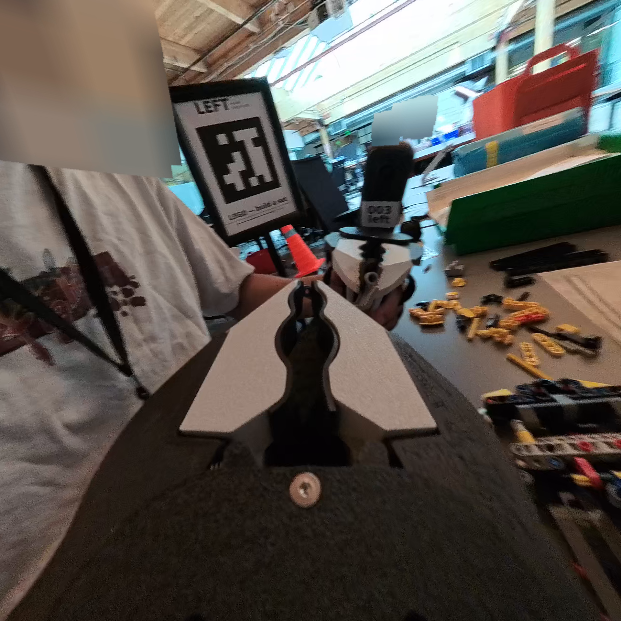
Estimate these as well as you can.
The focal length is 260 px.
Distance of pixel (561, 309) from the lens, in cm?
28.2cm
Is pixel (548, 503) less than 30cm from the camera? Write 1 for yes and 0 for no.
1
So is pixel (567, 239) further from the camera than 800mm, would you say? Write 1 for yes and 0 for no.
0
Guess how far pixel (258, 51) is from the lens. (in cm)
438.4cm
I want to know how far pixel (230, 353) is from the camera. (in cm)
8.6cm
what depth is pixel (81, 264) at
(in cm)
25.9cm
